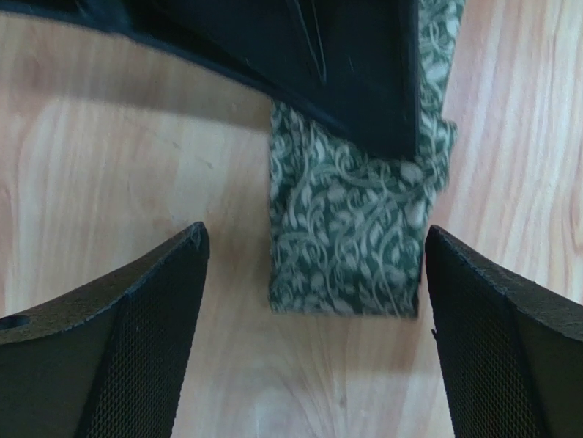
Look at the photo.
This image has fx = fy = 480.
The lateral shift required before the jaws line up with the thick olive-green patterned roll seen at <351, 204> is 11 millimeters to the right.
